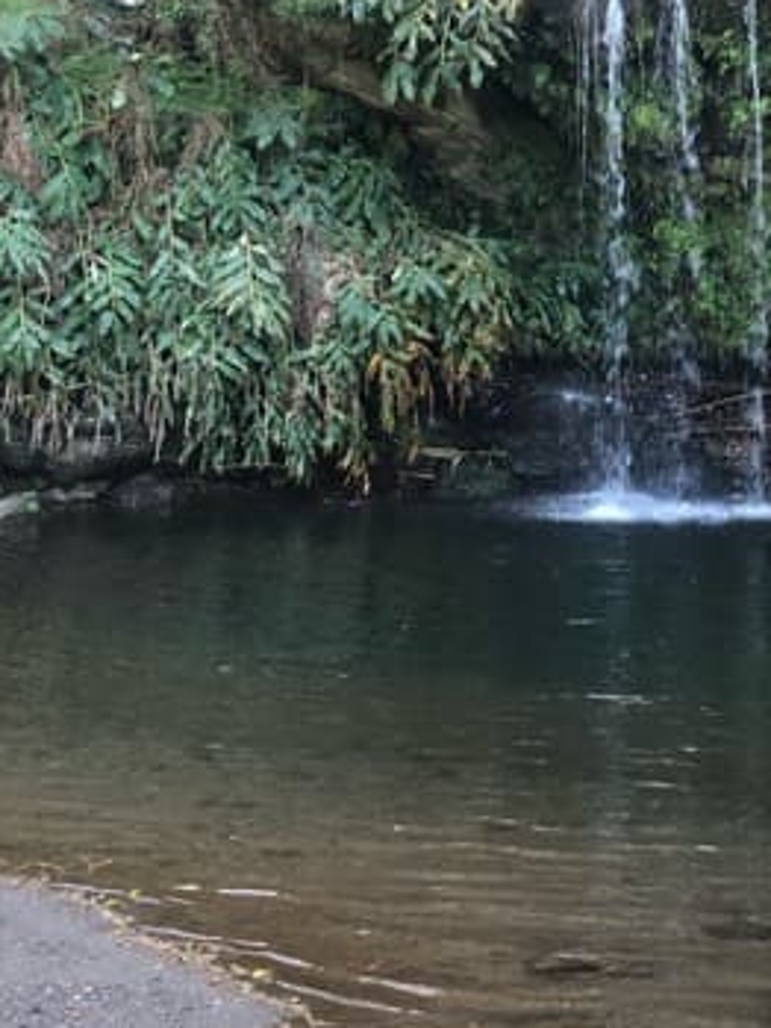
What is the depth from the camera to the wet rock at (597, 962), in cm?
532.0
